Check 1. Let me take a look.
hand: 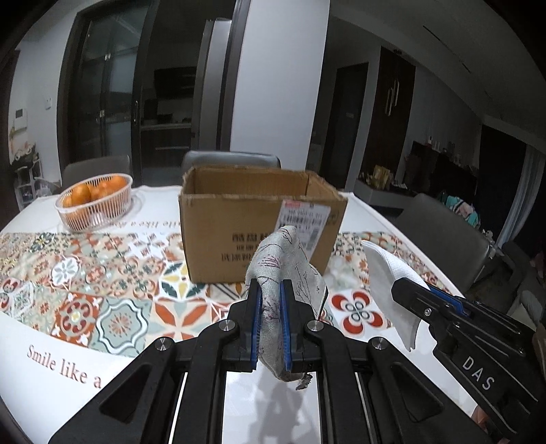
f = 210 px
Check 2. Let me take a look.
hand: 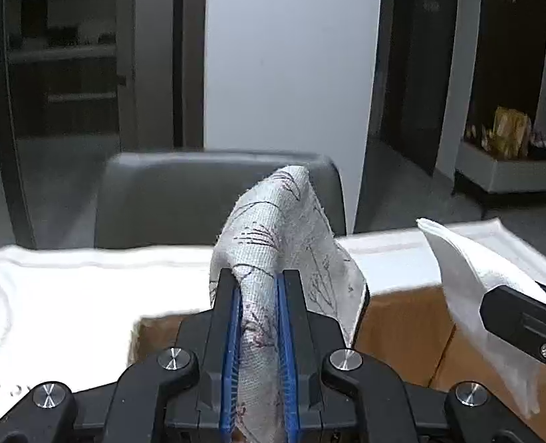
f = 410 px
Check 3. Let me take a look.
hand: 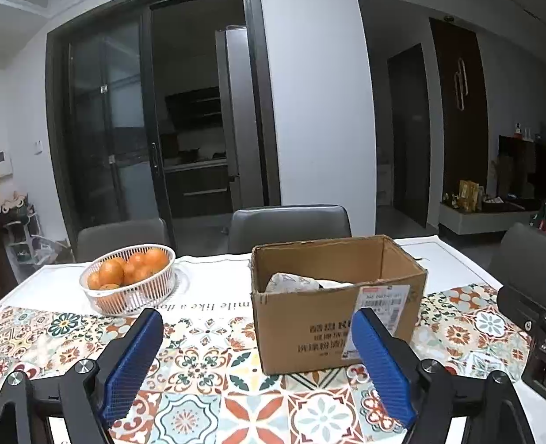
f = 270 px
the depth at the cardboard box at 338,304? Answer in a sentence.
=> The depth of the cardboard box at 338,304 is 0.31 metres.
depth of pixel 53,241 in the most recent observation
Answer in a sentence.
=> Pixel 53,241 in the most recent observation sits 1.57 metres from the camera.
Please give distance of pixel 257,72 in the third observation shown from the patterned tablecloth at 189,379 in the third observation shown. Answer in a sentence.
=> The straight-line distance between pixel 257,72 in the third observation shown and the patterned tablecloth at 189,379 in the third observation shown is 1.46 metres.
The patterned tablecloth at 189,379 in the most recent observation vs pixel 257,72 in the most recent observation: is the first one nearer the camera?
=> yes
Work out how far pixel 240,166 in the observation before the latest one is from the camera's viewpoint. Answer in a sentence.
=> In camera coordinates, pixel 240,166 in the observation before the latest one has a depth of 0.59 metres.
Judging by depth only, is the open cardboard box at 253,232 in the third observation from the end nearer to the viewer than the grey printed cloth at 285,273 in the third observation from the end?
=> no
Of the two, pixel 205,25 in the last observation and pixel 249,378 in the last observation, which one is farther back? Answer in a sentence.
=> Comparing pixel 205,25 in the last observation with pixel 249,378 in the last observation, the object at greater depth is pixel 205,25 in the last observation.
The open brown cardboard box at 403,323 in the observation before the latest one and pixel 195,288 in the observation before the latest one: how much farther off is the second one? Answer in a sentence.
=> The additional distance from the camera to pixel 195,288 in the observation before the latest one, beyond the open brown cardboard box at 403,323 in the observation before the latest one, is 0.21 metres.
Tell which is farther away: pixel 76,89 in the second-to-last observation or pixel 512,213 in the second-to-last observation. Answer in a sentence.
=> Depth comparison of pixel 76,89 in the second-to-last observation and pixel 512,213 in the second-to-last observation: the farther is pixel 76,89 in the second-to-last observation.
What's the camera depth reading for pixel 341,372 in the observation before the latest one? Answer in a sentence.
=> The depth at pixel 341,372 in the observation before the latest one is 0.08 metres.
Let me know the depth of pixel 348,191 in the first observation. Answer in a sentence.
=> The range from the camera to pixel 348,191 in the first observation is 2.79 metres.
